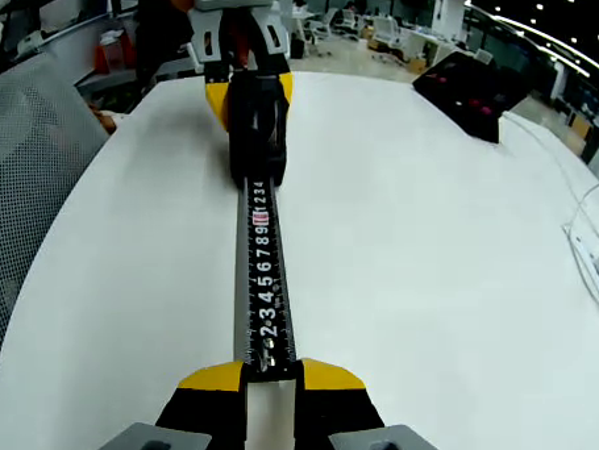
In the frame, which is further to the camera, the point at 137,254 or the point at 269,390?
the point at 137,254

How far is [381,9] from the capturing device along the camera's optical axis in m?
3.912

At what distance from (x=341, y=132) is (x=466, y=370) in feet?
0.871

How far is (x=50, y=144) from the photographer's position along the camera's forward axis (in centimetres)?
20.3

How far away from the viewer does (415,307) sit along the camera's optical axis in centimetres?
16.2

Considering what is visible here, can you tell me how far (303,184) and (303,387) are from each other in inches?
6.83

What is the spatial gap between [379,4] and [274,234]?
5.745m

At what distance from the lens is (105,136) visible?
29.6 centimetres

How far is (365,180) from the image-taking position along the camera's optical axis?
0.244m

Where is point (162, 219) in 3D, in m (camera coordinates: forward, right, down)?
(0.190, -0.102, -0.004)

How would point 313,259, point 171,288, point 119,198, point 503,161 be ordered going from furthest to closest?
1. point 503,161
2. point 119,198
3. point 313,259
4. point 171,288

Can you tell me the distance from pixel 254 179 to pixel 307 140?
104 millimetres

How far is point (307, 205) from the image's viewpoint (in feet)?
0.705

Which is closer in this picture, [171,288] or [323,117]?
[171,288]

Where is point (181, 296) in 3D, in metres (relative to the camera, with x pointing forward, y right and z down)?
(0.151, -0.069, 0.043)

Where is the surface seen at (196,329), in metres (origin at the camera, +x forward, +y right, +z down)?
(0.138, -0.055, 0.058)

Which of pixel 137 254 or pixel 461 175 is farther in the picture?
pixel 461 175

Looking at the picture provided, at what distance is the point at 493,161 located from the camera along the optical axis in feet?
1.054

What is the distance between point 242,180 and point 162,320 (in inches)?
4.74

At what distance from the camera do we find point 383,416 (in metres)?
0.115

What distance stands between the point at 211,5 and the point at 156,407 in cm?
30.4

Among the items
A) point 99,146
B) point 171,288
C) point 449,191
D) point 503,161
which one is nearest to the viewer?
point 171,288

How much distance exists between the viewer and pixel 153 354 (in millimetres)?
123
